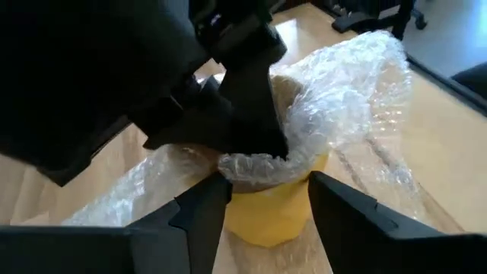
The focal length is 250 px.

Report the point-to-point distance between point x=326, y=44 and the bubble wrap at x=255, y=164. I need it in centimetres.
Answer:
28.5 cm
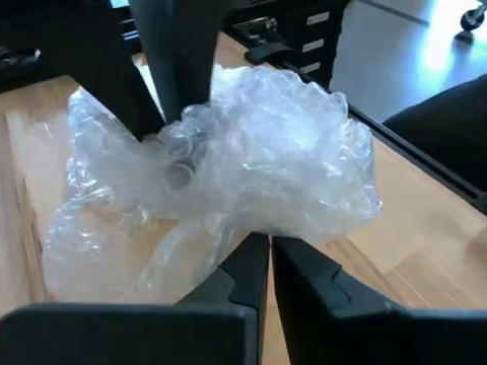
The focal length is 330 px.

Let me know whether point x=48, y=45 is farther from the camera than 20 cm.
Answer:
no
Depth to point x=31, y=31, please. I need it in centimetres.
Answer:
7.4 cm
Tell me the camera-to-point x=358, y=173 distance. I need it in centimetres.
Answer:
11.3 cm
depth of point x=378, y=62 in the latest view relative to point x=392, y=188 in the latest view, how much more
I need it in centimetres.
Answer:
142.8 cm
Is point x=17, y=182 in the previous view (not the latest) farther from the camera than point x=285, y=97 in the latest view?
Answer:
yes
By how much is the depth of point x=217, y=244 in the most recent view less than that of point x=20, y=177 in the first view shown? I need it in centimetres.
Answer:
14.9 cm
